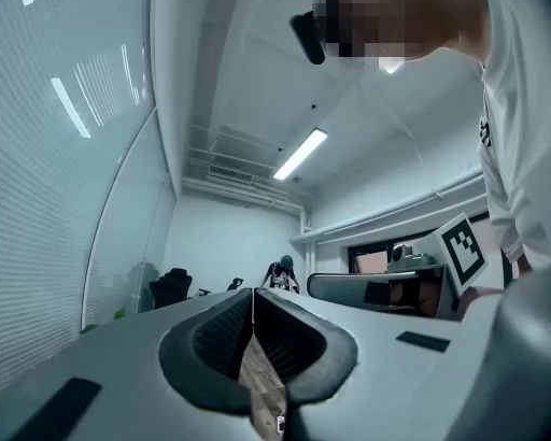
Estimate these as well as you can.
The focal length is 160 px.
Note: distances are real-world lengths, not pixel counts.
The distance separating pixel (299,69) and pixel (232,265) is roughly 3.33 m.
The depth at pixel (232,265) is 3.10 m.
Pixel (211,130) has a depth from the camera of 2.29 m.
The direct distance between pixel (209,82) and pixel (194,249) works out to 2.77 m.
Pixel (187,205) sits 2.93 m from the camera.
